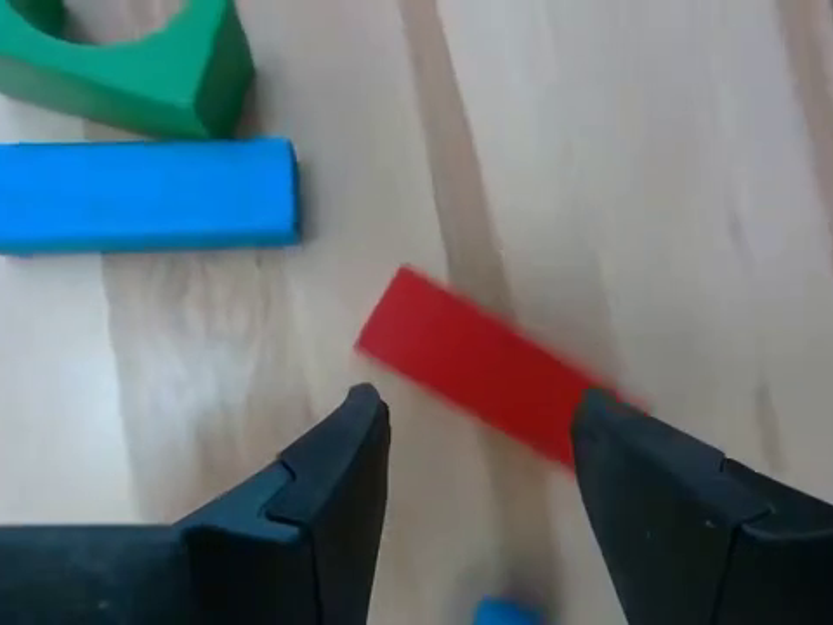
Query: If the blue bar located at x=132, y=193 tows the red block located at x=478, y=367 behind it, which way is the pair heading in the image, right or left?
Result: left
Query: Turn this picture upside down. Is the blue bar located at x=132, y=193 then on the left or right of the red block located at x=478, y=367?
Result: right
